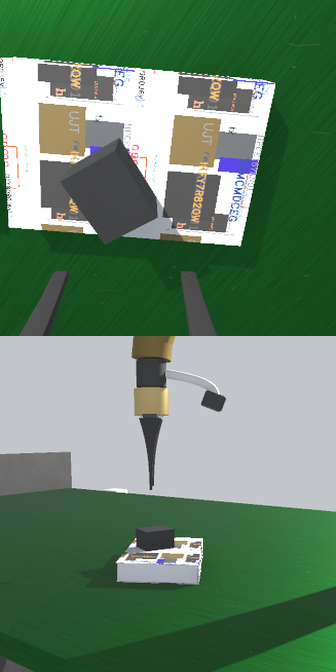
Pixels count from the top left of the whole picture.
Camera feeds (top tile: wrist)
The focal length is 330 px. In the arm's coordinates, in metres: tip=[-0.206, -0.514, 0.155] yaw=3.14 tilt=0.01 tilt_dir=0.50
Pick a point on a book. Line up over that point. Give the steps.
Book: pixel (157, 127)
Spot straight below the gripper: (131, 205)
Offset right in the picture ≈ 0.017 m
Offset up in the picture ≈ 0.045 m
Picture right, in the arm's axes = (cos(yaw), sin(yaw)) = (cos(3.14), sin(3.14)) = (-1.000, 0.002)
Picture up, in the arm's axes = (-sin(yaw), cos(yaw)) = (-0.002, -1.000)
Move = offset right * picture right + offset up * picture up = 0.017 * (-1.000, 0.002) + 0.045 * (-0.002, -1.000) = (-0.017, -0.045) m
Target = tip + move = (-0.206, -0.514) + (-0.017, -0.045) = (-0.223, -0.559) m
Distance to move = sqrt((-0.017)^2 + (-0.045)^2) = 0.048 m
Lined up before the move (within 0.02 m)? 0.048 >= 0.02, so no
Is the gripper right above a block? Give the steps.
Block: pixel (111, 191)
Spot straight below the gripper: (131, 205)
Offset right in the picture ≈ -0.013 m
Offset up in the picture ≈ 0.011 m
Picture right, in the arm's axes = (cos(yaw), sin(yaw)) = (cos(3.14), sin(3.14)) = (-1.000, 0.002)
Picture up, in the arm's axes = (-sin(yaw), cos(yaw)) = (-0.002, -1.000)
Move = offset right * picture right + offset up * picture up = -0.013 * (-1.000, 0.002) + 0.011 * (-0.002, -1.000) = (0.013, -0.011) m
Target = tip + move = (-0.206, -0.514) + (0.013, -0.011) = (-0.193, -0.525) m
Distance to move = sqrt(0.013^2 + (-0.011)^2) = 0.017 m
Lined up (within 0.02 m)? 0.017 < 0.02, so yes
